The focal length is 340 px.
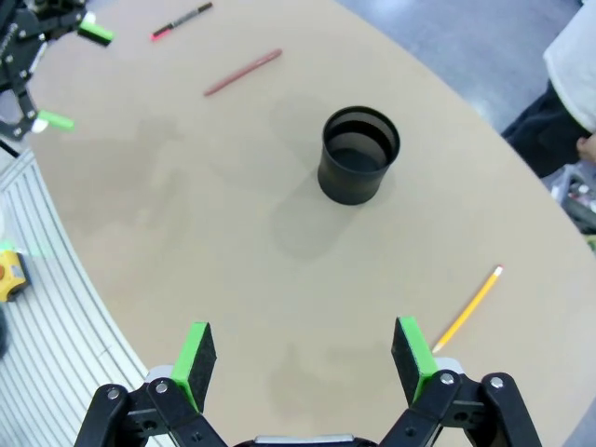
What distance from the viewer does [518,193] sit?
0.43 m

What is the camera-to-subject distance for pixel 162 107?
18.32 inches

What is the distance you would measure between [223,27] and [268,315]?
1.581 ft

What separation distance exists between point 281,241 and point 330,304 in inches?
3.75

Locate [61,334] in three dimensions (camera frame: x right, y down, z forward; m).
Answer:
(-0.445, 0.192, 0.505)

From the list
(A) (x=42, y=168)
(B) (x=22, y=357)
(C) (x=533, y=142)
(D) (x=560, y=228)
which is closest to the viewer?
(D) (x=560, y=228)

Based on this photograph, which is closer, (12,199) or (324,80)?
(324,80)

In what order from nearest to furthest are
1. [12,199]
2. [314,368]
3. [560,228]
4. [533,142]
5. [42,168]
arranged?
[314,368], [560,228], [42,168], [12,199], [533,142]

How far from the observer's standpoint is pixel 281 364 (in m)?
0.38

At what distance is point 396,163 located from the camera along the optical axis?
43.9 centimetres

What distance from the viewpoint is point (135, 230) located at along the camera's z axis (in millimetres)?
416

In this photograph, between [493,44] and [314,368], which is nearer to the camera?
[314,368]

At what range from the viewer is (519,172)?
0.44 m

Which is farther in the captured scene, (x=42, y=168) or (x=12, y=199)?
(x=12, y=199)

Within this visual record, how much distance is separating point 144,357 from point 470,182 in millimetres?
494

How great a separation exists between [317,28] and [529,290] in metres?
0.53

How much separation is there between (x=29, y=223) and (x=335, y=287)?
0.65m

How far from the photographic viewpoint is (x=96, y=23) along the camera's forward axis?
529mm

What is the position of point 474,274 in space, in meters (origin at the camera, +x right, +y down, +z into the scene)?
(0.228, 0.054, 0.400)

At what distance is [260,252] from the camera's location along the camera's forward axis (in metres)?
0.41

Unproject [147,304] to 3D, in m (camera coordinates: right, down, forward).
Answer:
(-0.191, 0.090, 0.392)

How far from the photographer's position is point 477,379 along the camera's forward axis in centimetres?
36.5

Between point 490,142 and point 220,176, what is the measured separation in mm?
402
